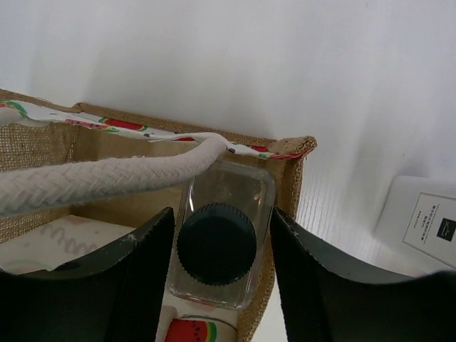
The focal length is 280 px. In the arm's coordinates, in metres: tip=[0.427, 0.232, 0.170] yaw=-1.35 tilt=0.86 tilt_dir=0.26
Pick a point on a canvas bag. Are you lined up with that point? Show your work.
Canvas bag: pixel (54, 144)
Spot straight below the gripper: (220, 211)
Error right in the picture ≈ -0.147 m
Error up in the picture ≈ 0.042 m
Picture right, in the arm's axes = (cos(yaw), sin(yaw)) = (cos(-1.35), sin(-1.35)) = (0.219, -0.976)
Picture up, in the arm's axes = (-sin(yaw), cos(yaw)) = (0.976, 0.219)
Move = error right × picture right + error up × picture up = -0.147 × (0.219, -0.976) + 0.042 × (0.976, 0.219) = (0.009, 0.153) m
New position = tip + move = (0.427, 0.232) + (0.009, 0.153) = (0.436, 0.385) m
Length of the move = √(0.009² + 0.153²) = 0.153 m
Lined up (within 0.02 m)? 0.153 ≥ 0.02, so no
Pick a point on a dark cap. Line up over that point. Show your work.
Dark cap: pixel (217, 236)
Spot straight below the gripper: (220, 211)
Error right in the picture ≈ 0.000 m
Error up in the picture ≈ -0.006 m
Picture right, in the arm's axes = (cos(yaw), sin(yaw)) = (cos(-1.35), sin(-1.35)) = (0.219, -0.976)
Picture up, in the arm's axes = (-sin(yaw), cos(yaw)) = (0.976, 0.219)
Move = error right × picture right + error up × picture up = 0.000 × (0.219, -0.976) + (-0.006) × (0.976, 0.219) = (-0.006, -0.001) m
New position = tip + move = (0.427, 0.232) + (-0.006, -0.001) = (0.421, 0.231) m
Length of the move = √((-0.006)² + (-0.001)²) = 0.006 m
Lined up to begin with (within 0.02 m)? 0.006 < 0.02, so yes
